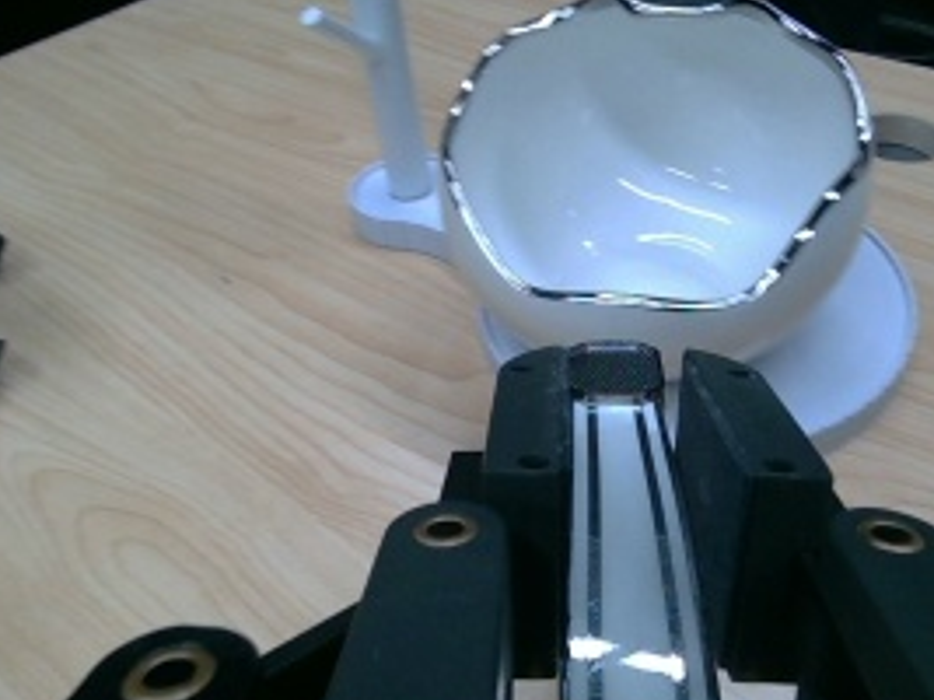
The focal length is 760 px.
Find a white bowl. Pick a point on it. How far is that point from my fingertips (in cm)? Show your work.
Where the fingertips would meet: at (622, 432), depth ~ 11.2 cm
White bowl: at (659, 145), depth ~ 29.5 cm
Forward = object depth - fingertip depth = 29.5 - 11.2 = 18.3 cm
Right of the fingertips ~ 2.9 cm
Down from the fingertips ~ -10.1 cm
Total distance = sqrt(forward**2 + right**2 + down**2) = sqrt(18.3**2 + 2.9**2 + (-10.1)**2) = 21.1 cm
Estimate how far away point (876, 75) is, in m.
0.438
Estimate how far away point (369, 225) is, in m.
0.346
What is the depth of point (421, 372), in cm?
29.4
